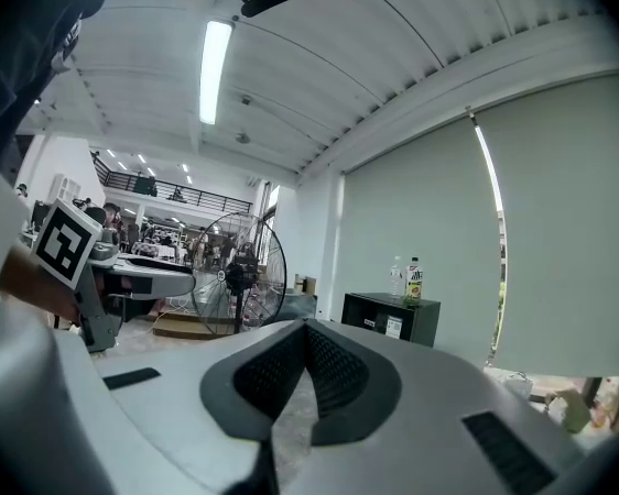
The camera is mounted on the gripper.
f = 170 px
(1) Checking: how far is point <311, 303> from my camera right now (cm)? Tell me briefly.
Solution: The camera sees point <311, 303> at a depth of 205 centimetres.
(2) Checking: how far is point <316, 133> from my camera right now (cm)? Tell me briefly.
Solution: The camera sees point <316, 133> at a depth of 204 centimetres.
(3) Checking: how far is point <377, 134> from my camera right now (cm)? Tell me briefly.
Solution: The camera sees point <377, 134> at a depth of 163 centimetres.
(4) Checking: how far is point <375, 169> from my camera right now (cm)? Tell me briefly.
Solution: The camera sees point <375, 169> at a depth of 184 centimetres.
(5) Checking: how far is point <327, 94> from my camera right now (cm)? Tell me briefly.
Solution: The camera sees point <327, 94> at a depth of 138 centimetres.
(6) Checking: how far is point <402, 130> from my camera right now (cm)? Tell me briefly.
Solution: The camera sees point <402, 130> at a depth of 140 centimetres.
